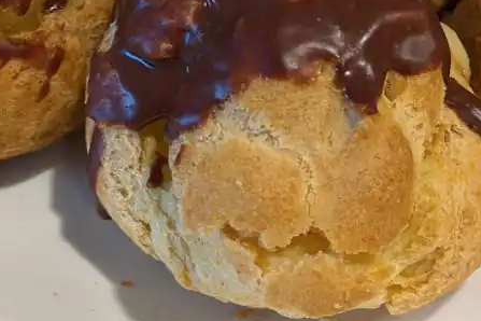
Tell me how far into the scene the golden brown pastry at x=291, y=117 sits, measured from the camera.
Roughly 29.0cm.
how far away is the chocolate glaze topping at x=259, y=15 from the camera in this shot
29.3cm.
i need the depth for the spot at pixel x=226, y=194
Maybe 29.1cm.
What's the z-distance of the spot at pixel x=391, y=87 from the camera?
Roughly 29.6cm from the viewpoint.
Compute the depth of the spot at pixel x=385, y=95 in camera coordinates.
Maybe 29.5cm.
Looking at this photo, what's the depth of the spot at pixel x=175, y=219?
About 29.9cm from the camera.
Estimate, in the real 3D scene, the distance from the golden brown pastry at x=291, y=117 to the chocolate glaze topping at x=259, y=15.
About 1.8cm apart.
